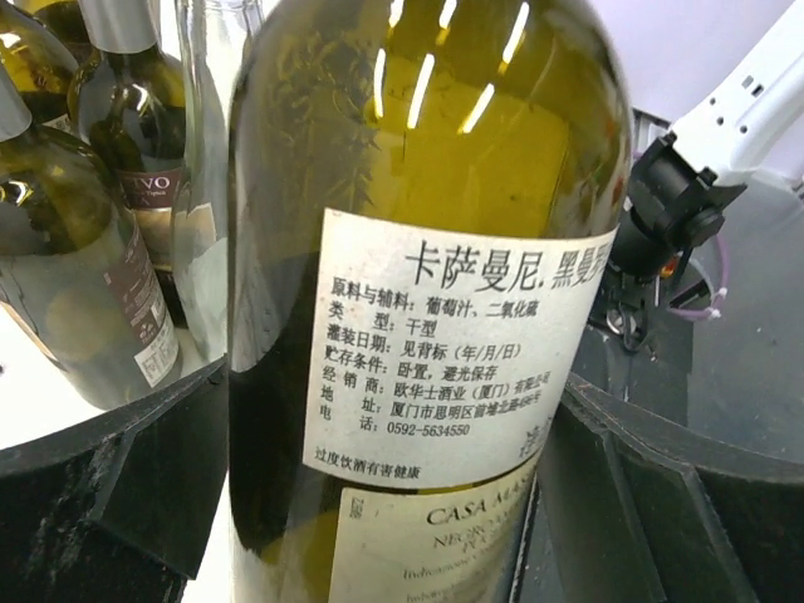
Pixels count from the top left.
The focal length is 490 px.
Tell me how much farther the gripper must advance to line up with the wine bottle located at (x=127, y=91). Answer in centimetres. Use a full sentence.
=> Only counting the approach direction, the wine bottle located at (x=127, y=91) is forward of the fingertip plane by 15.4 centimetres.
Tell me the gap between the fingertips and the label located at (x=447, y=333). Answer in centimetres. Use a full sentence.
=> The label located at (x=447, y=333) sits 7.8 centimetres from the gripper's fingertips.
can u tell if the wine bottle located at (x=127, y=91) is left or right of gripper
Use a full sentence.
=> Relative to my fingers, the wine bottle located at (x=127, y=91) is on my left.
